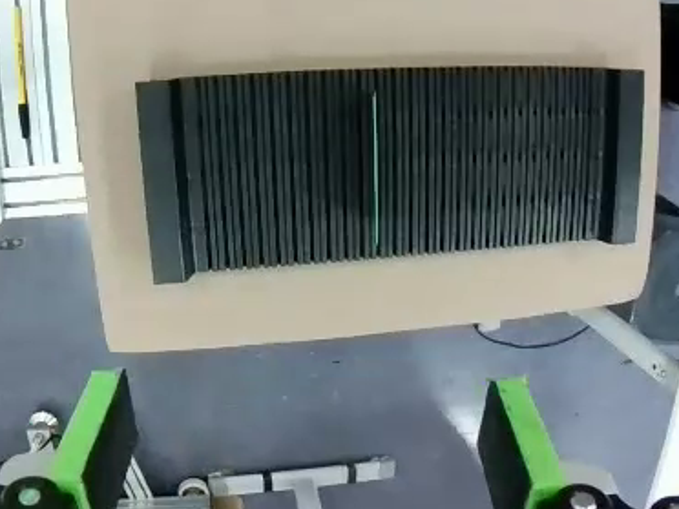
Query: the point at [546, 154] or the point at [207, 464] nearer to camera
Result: That would be the point at [546, 154].
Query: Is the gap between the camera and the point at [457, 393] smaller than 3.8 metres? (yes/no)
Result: Yes.
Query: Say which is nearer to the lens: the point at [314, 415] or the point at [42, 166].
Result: The nearer one is the point at [42, 166].
